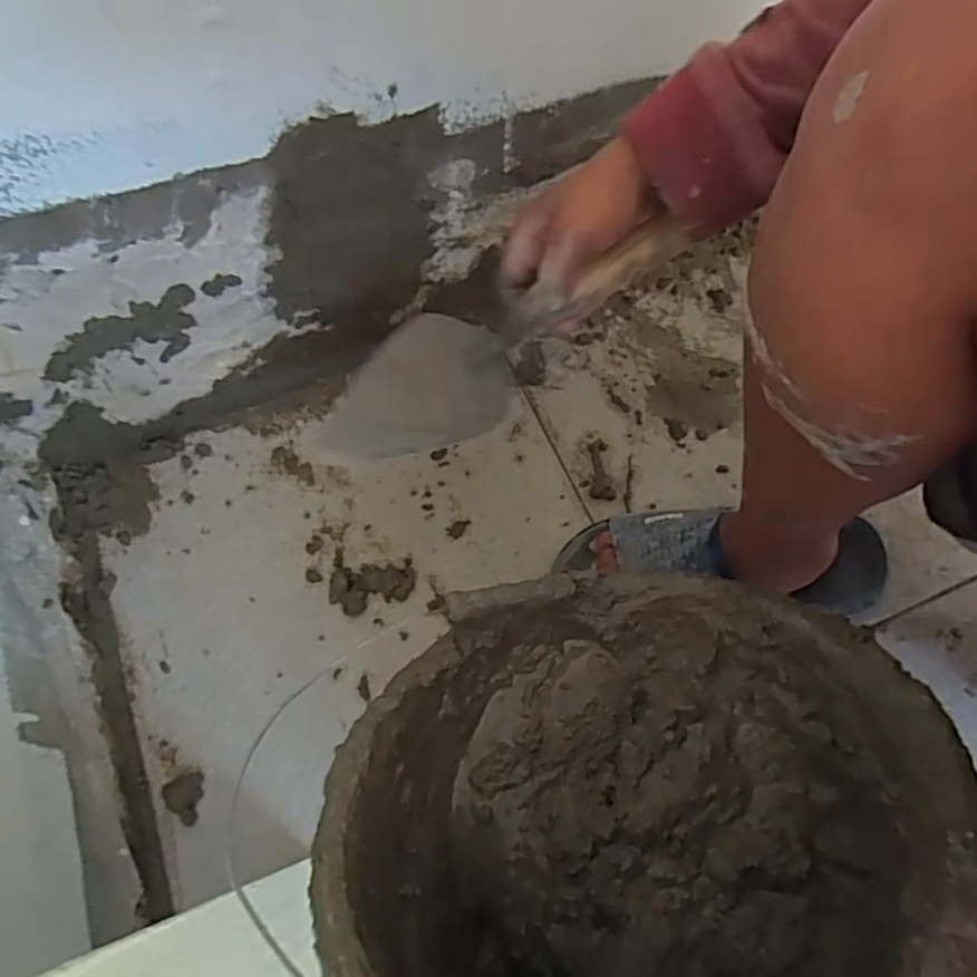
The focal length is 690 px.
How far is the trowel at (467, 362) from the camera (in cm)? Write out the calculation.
Opposite edges: (308, 448), (684, 227)
Physical size: about 29.2 cm
Size in the image = sqrt((684 - 308)^2 + (448 - 227)^2) = 436 px
Distance from the camera = focal length * physical size / size in the image = 690 * 29.2 / 436 = 46.2 cm
